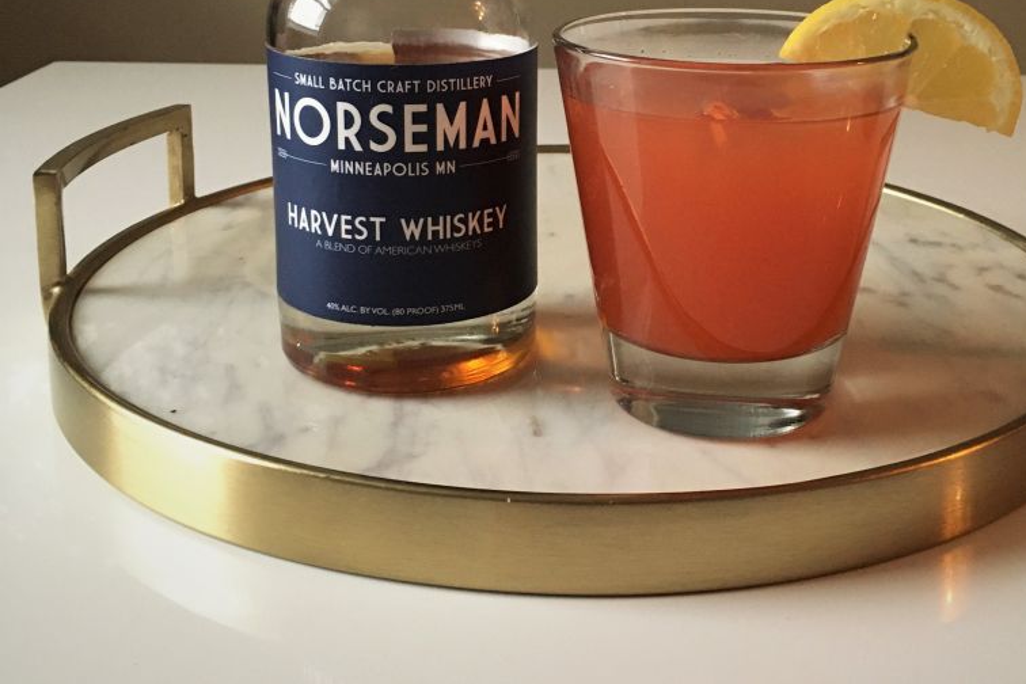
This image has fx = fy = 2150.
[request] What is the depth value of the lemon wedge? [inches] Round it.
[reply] 25 inches
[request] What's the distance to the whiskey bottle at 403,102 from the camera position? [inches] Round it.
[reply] 23 inches
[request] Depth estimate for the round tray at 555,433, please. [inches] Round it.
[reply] 23 inches
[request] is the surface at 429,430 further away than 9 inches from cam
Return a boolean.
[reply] true
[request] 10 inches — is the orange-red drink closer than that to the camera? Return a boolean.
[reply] false
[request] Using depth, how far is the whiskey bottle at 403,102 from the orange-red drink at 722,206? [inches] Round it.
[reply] 4 inches
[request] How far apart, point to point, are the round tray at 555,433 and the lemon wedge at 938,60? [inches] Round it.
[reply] 6 inches
